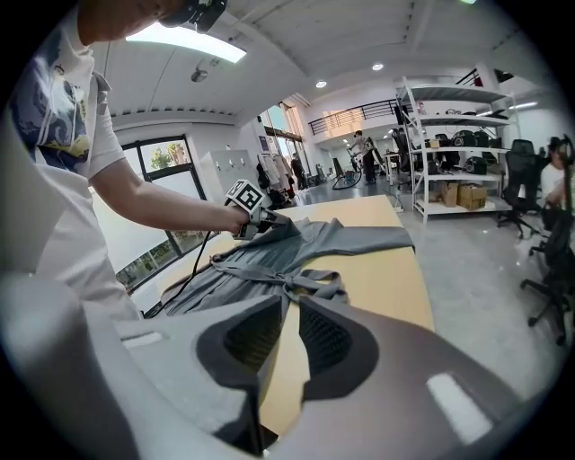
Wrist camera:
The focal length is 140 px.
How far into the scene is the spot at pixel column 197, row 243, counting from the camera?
Approximately 236.2 cm
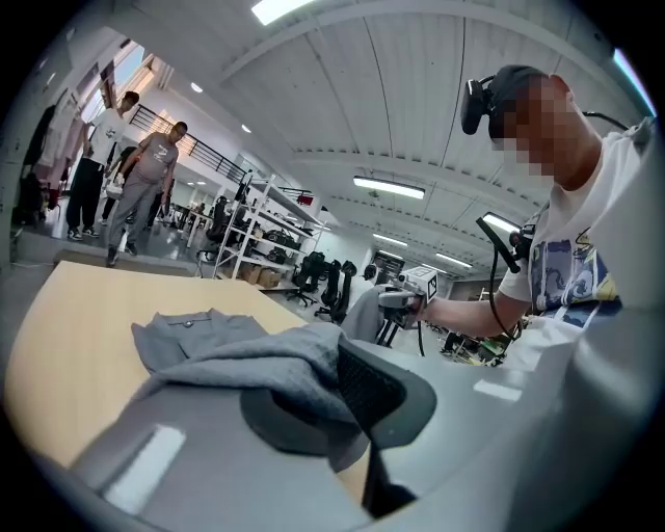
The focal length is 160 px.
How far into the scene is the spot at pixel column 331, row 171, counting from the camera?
Approximately 309.9 cm
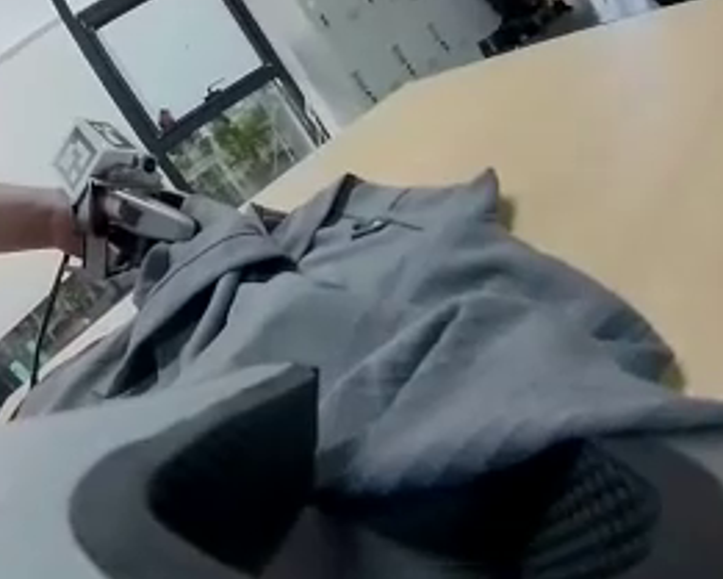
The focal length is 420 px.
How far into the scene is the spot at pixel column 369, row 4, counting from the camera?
Approximately 179.1 cm
